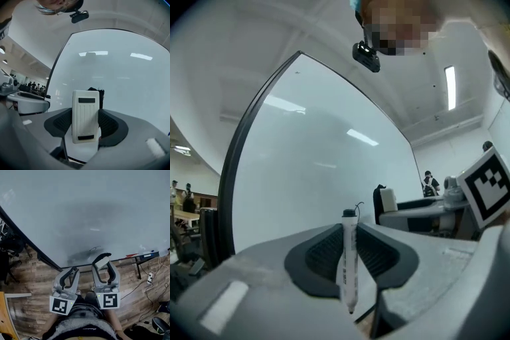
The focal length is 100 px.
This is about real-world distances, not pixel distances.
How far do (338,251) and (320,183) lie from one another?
0.358ft

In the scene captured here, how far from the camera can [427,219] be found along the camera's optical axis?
0.285 ft

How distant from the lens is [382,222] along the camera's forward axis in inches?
5.33

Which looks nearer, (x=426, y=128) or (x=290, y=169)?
(x=290, y=169)

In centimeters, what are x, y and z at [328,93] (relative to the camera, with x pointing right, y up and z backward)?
(-3.8, 24.0, -26.8)

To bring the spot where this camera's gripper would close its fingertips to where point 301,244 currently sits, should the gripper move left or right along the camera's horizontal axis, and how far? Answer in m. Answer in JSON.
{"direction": "left", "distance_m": 0.041}

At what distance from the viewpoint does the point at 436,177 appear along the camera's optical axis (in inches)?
95.37

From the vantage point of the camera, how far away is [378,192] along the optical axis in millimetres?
165

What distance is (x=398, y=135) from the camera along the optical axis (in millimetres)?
660

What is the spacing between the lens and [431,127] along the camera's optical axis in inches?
96.06

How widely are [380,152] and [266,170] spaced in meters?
0.358

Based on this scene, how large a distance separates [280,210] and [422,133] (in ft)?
13.129

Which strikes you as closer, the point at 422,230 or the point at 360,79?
the point at 422,230

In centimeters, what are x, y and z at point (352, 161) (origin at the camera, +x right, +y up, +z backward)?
(3.2, 2.2, -24.4)

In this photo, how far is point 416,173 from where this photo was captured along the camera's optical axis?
76.1 cm

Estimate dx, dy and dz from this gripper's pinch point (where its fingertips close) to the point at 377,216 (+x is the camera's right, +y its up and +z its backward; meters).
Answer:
(0.050, -0.023, -0.043)

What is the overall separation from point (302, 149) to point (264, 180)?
0.261ft

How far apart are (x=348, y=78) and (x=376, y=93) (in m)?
0.774

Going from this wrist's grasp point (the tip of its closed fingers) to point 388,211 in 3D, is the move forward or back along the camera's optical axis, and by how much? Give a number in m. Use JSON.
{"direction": "forward", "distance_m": 0.031}

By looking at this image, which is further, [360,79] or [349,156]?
[360,79]

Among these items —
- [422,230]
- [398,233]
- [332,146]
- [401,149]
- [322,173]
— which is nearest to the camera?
[398,233]

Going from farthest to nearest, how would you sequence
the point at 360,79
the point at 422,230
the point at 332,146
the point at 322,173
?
the point at 360,79 > the point at 332,146 > the point at 322,173 > the point at 422,230

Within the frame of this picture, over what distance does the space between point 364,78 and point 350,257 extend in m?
2.717

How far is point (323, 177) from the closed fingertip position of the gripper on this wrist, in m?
0.093

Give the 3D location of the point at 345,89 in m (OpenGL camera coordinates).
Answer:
(0.021, 0.336, -0.351)

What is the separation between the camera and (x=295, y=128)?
0.171m

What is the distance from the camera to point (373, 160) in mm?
308
